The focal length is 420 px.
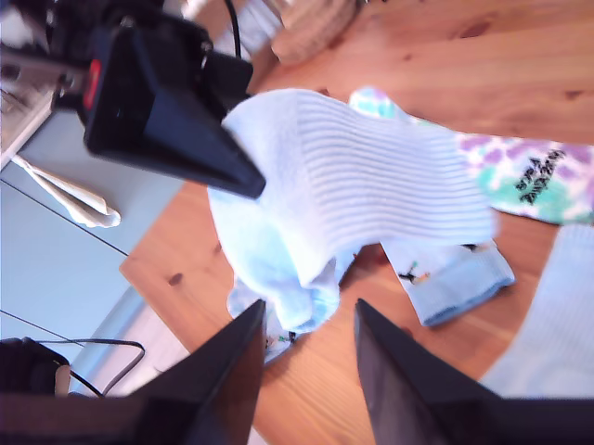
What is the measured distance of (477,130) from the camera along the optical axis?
1.392 feet

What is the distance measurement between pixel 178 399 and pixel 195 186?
718 mm

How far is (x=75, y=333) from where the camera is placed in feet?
6.195

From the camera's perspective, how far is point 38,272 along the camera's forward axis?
1758mm

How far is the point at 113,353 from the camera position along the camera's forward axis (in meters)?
1.991

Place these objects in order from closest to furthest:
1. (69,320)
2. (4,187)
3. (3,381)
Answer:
(3,381), (4,187), (69,320)

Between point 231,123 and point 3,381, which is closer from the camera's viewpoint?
point 231,123

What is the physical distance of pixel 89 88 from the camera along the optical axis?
7.27 inches

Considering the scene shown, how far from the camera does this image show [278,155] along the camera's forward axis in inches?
6.23

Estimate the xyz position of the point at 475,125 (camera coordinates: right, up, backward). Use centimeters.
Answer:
(17.5, 10.1, -42.8)

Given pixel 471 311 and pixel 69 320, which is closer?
pixel 471 311

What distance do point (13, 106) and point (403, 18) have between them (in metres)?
1.566

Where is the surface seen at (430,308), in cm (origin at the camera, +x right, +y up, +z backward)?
(10.1, -6.7, -33.7)

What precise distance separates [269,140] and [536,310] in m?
0.226

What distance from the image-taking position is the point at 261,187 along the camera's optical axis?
0.161 m

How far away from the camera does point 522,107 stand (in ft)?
1.332

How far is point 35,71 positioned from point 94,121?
27mm

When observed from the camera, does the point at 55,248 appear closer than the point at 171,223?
No

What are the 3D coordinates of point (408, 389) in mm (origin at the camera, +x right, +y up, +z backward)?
(21, -32, -83)

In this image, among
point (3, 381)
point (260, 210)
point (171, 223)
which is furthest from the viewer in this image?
point (171, 223)

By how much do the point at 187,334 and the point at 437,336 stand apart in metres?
0.323

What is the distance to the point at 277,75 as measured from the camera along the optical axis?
0.823 meters

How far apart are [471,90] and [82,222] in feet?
5.722
